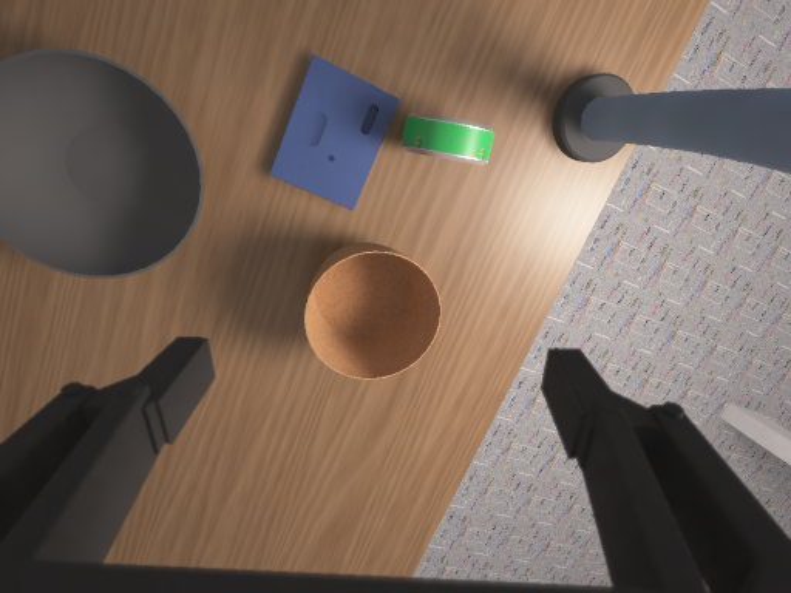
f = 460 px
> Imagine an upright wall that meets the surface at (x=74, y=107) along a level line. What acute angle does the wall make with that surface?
58°.
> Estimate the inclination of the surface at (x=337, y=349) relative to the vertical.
8°.
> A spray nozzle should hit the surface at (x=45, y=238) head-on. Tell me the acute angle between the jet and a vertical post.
59°.
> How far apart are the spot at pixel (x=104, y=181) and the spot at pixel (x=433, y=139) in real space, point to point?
312 mm.
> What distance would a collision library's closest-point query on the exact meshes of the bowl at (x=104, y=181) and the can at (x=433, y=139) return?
181 mm.
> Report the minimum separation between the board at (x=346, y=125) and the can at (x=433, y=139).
16 mm.
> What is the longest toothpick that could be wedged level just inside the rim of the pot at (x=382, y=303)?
132 mm.
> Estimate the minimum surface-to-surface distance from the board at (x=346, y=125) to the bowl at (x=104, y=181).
65 mm.
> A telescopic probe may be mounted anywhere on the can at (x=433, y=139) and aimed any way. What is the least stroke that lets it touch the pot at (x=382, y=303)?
92 mm.
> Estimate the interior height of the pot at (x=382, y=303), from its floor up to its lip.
81 mm.
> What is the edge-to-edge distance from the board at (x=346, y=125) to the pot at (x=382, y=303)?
34 mm.
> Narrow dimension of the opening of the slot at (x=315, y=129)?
16 mm.
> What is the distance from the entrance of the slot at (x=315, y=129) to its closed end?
3 mm.
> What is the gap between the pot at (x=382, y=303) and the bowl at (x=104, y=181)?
116 mm.
